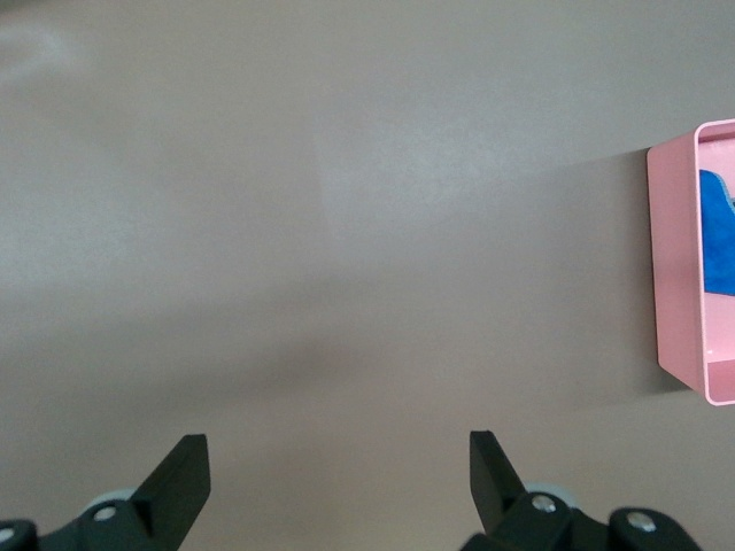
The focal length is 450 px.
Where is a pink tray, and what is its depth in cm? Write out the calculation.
Pixel: (672, 264)
Edge pixels: (691, 132), (691, 386)
Size in pixels = 386 - 132 = 254 px
Physical size ≈ 29.8 cm
Distance from the camera = focal length × physical size / size in pixels = 450 × 29.8 / 254 = 52.8 cm
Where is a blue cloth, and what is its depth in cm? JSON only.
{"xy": [718, 235], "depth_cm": 55.6}
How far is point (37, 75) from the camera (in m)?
0.576
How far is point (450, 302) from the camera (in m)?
0.602
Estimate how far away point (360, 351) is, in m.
0.613
